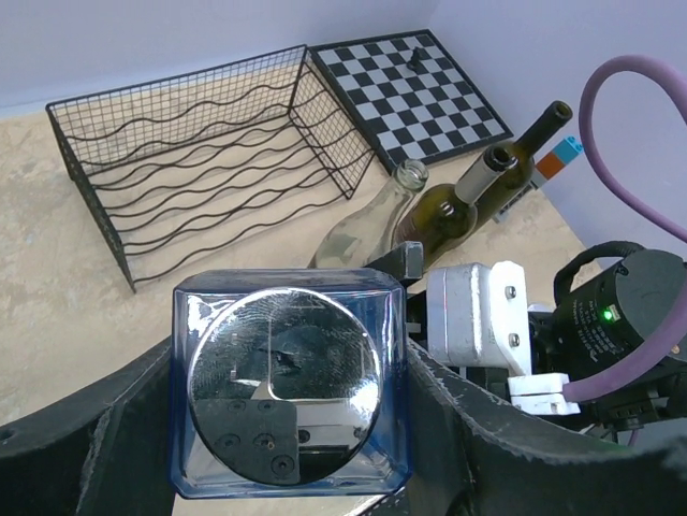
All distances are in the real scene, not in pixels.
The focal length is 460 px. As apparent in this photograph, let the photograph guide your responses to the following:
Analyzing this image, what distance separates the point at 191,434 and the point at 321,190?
670 millimetres

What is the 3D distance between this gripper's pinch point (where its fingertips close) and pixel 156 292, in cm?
50.8

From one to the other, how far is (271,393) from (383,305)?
37 millimetres

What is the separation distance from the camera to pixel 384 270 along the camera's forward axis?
26.5 centimetres

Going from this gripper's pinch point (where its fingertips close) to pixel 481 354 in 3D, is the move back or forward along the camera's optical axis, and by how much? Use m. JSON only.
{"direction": "forward", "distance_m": 0.037}

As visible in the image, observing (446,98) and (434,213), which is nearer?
(434,213)

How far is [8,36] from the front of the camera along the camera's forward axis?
0.581m

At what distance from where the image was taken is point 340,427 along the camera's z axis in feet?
0.340

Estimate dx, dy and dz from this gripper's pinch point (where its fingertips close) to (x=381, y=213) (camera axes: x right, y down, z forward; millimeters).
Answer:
(54, -70, 321)

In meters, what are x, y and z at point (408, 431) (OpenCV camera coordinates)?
(0.016, 0.043, 0.115)

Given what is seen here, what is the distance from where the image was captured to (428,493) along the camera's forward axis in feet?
0.322

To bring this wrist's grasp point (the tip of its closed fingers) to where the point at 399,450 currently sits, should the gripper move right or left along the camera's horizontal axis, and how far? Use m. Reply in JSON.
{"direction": "right", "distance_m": 0.030}

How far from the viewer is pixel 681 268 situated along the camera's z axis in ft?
0.746

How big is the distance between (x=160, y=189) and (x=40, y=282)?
0.204 m

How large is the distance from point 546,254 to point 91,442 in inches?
34.93

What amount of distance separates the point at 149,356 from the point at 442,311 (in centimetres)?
12.3

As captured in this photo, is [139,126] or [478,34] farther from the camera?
[478,34]

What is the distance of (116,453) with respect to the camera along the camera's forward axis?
0.271ft

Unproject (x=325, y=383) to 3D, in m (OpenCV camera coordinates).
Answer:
(-0.004, 0.029, 0.105)

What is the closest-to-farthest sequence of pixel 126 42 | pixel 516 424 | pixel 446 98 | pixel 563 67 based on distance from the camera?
pixel 516 424 < pixel 126 42 < pixel 563 67 < pixel 446 98

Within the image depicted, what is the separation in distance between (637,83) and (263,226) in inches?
25.06

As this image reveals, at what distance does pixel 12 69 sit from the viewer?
0.617 metres

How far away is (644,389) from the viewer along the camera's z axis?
0.270 m

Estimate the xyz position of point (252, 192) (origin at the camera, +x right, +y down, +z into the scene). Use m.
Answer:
(-0.142, -0.101, 0.715)

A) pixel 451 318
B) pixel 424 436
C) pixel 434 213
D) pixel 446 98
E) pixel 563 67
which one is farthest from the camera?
pixel 446 98

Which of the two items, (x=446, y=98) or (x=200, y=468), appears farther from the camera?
(x=446, y=98)

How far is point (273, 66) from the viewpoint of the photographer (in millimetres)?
851
